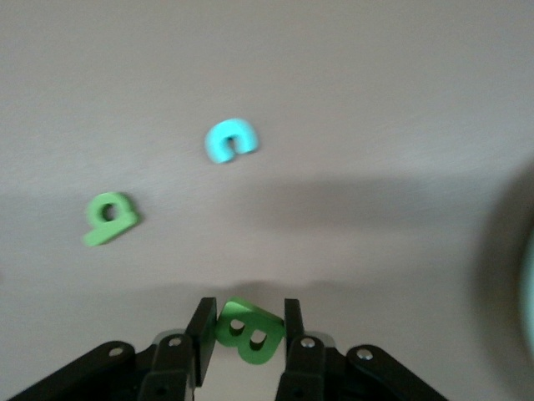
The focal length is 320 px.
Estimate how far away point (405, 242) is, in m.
0.184
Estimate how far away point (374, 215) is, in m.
0.184
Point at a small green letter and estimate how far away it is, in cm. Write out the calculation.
Pixel: (251, 317)
Endpoints: (219, 317), (277, 347)
Size in pixels = √((277 - 219)² + (347 - 317)²) = 65 px
True size ≈ 2.9 cm
Depth = focal length × true size / size in pixels = 320 × 2.9 / 65 = 14.3 cm
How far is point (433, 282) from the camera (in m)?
0.185
